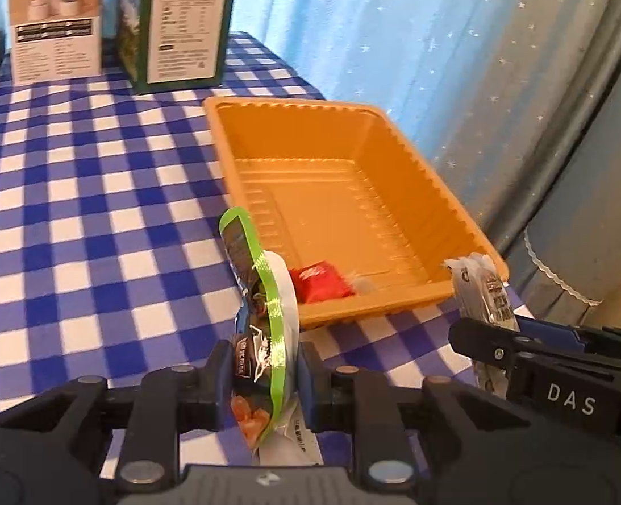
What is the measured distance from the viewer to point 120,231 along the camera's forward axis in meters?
0.342

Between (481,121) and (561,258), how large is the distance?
18.79 inches

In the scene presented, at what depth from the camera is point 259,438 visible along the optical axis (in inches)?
5.55

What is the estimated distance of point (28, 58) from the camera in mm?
444

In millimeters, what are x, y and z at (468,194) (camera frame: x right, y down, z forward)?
(510, -182, 1293)

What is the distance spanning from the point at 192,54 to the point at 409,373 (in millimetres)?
458

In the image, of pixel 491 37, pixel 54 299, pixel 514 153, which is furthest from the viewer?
pixel 514 153

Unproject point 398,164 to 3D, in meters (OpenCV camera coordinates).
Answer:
(0.096, -0.094, 0.446)

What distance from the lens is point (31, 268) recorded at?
289 mm

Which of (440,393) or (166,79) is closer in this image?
(440,393)

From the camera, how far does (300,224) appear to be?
40.9 cm

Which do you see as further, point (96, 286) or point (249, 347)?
point (96, 286)

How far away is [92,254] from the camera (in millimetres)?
318

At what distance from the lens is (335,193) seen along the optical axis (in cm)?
45.8

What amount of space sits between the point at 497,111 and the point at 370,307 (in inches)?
42.29

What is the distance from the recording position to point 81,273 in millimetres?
303

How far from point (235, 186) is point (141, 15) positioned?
28.8cm
